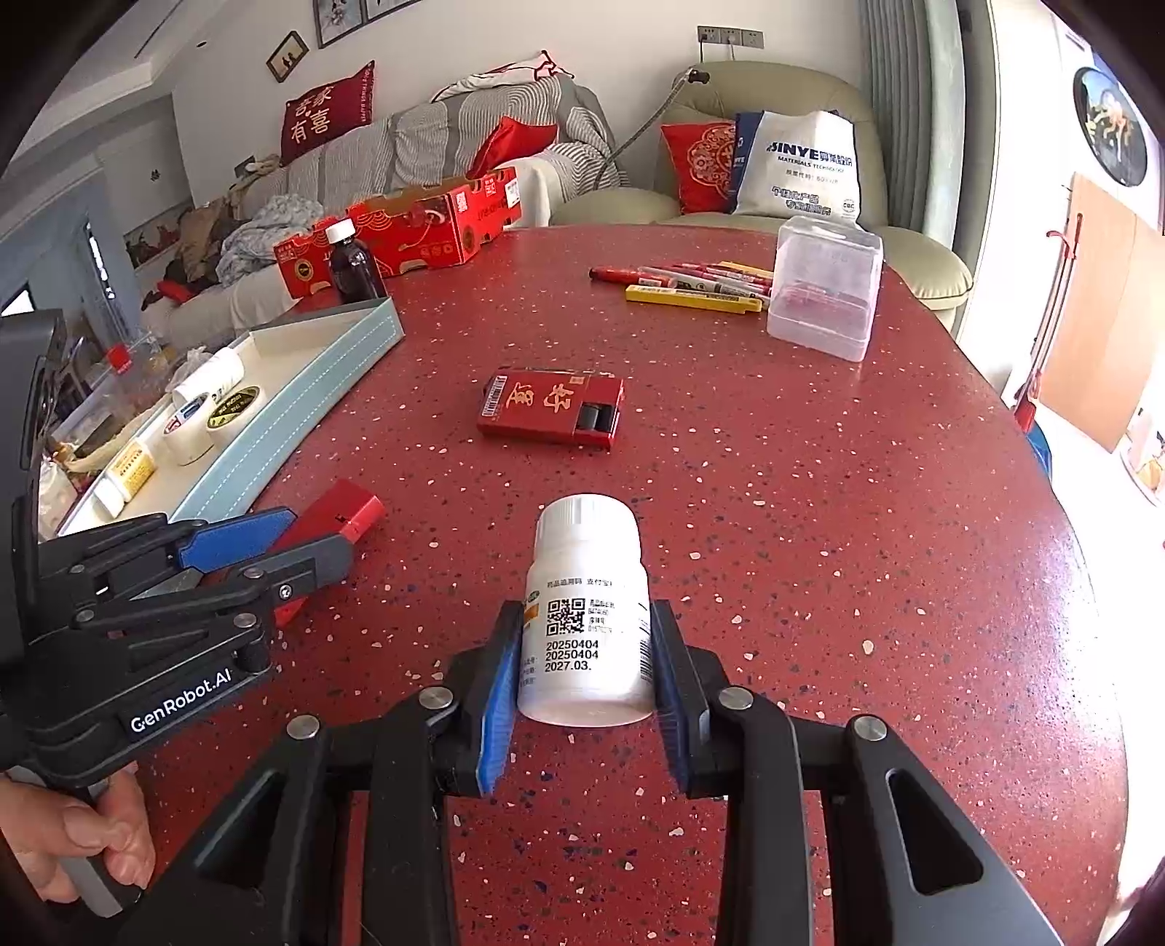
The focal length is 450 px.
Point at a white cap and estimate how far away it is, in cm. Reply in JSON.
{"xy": [588, 517], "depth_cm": 11.6}
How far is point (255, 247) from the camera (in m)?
1.259
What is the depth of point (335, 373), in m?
0.250
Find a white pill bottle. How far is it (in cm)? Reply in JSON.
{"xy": [588, 618], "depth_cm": 9.6}
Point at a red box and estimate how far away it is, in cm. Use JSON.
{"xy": [528, 402], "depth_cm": 20.7}
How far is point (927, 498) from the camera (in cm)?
16.1
